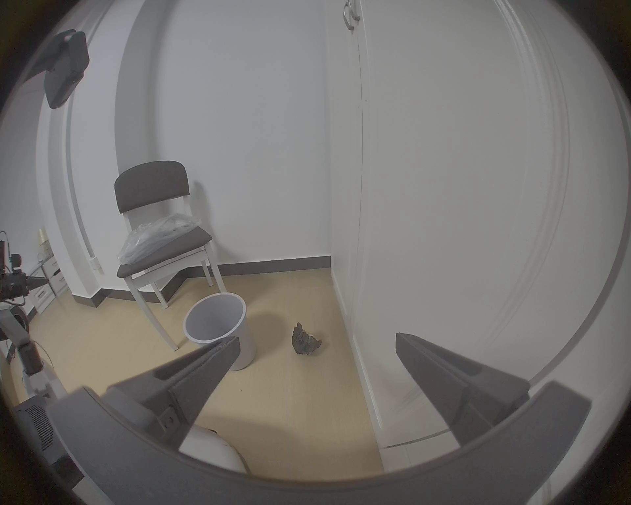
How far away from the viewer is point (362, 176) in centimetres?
35.4

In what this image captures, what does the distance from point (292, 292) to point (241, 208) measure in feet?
1.882

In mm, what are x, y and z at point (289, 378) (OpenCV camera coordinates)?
(-96, 455, 528)

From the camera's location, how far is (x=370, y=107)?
0.251 metres

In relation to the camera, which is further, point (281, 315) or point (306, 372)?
point (281, 315)

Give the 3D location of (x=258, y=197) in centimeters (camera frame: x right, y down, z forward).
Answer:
(-32.8, -31.8, 91.4)

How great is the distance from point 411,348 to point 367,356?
40.8cm

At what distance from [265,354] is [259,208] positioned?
76.0 cm

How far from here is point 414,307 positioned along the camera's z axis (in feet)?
0.689

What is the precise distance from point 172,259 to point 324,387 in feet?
2.321

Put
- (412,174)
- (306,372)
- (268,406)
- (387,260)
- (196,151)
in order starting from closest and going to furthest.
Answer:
(412,174), (387,260), (268,406), (306,372), (196,151)

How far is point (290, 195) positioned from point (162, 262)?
2.318ft

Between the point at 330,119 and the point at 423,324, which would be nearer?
the point at 423,324

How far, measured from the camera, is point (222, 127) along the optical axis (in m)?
0.706

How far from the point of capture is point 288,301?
2.936ft

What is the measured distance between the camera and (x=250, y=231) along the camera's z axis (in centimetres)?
99.9

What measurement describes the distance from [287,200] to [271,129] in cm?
40.0

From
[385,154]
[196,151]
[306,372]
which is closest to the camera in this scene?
[385,154]

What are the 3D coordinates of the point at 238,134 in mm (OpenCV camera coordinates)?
(-410, -627, 740)

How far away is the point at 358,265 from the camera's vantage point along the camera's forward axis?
44.9cm

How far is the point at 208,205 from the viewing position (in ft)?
2.926

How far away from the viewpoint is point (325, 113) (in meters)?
0.741

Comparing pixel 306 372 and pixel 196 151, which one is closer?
pixel 306 372
